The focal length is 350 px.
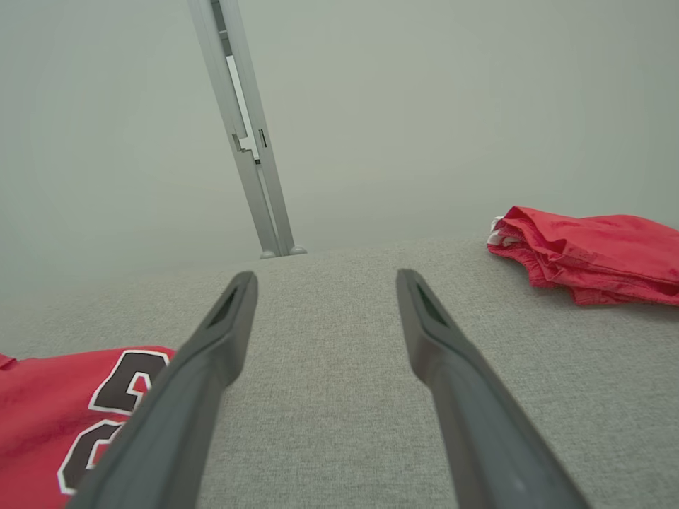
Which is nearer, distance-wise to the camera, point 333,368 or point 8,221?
point 333,368

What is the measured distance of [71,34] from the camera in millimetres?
584

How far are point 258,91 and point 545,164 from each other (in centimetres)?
56.5

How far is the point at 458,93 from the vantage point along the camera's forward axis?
637 mm

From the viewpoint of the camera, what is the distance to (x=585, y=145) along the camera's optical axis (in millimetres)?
677

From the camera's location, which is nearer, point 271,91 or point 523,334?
point 523,334

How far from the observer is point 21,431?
0.626ft

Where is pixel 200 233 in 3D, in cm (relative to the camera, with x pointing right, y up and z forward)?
(-31.6, 4.7, 77.3)

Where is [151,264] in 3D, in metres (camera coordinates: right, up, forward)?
(-0.454, -0.025, 0.811)

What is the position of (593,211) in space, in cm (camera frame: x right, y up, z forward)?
(51.6, 8.7, 73.9)

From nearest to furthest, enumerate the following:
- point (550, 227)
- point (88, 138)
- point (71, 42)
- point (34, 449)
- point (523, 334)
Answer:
1. point (34, 449)
2. point (523, 334)
3. point (550, 227)
4. point (71, 42)
5. point (88, 138)

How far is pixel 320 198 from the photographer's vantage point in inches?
28.83

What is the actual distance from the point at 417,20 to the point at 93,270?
0.892m

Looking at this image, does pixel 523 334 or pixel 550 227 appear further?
pixel 550 227

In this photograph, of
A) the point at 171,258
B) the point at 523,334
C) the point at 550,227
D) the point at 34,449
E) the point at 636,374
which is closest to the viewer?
the point at 34,449

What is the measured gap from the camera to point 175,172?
2.324ft

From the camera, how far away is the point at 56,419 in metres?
0.196

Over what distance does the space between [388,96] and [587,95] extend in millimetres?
351

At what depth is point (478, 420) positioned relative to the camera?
0.066 metres

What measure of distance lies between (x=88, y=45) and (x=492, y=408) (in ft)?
2.725

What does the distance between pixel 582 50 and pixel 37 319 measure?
0.928m

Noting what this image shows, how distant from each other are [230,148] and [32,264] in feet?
2.048

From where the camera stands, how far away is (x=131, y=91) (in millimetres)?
633
